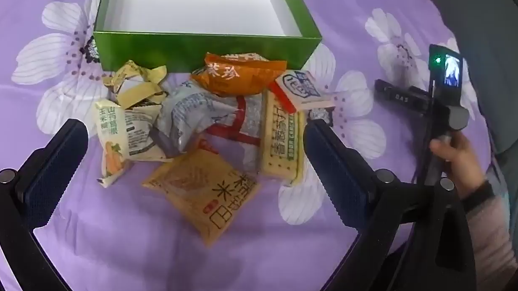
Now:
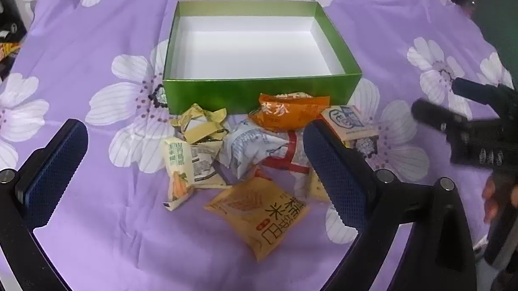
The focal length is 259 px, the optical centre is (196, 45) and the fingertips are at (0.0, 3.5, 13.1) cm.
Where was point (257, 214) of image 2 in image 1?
[203, 195]
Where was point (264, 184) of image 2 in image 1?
[209, 158]
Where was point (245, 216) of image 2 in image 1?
[190, 196]
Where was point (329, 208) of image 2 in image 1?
[281, 186]
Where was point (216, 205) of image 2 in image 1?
[156, 182]
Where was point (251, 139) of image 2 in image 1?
[194, 105]
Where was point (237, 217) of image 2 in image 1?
[180, 197]
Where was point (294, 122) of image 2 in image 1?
[244, 87]
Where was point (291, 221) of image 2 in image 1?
[241, 201]
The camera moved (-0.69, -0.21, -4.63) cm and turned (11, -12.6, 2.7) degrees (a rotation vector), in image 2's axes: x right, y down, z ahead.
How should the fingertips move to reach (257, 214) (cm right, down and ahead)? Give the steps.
In image 1: (203, 195)
Lens distortion: too large to triangulate
Depth ~ 20.9 cm
Right of the camera ~ 6.0 cm
Down from the camera ~ 16.6 cm
Offset = (right, down, depth) - fingertips = (6.0, 16.6, 20.9) - (0.0, 3.5, 13.1) = (6.0, 13.1, 7.8) cm
Would closing now pinch that exact spot? no
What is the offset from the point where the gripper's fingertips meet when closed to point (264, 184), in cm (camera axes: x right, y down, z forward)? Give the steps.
In image 1: (209, 158)
Lens distortion: too large to triangulate
Depth ~ 23.9 cm
Right of the camera ~ 7.1 cm
Down from the camera ~ 14.7 cm
Offset = (right, down, depth) - fingertips = (7.1, 14.7, 23.9) - (0.0, 3.5, 13.1) = (7.1, 11.2, 10.8) cm
Would closing now pinch that exact spot? no
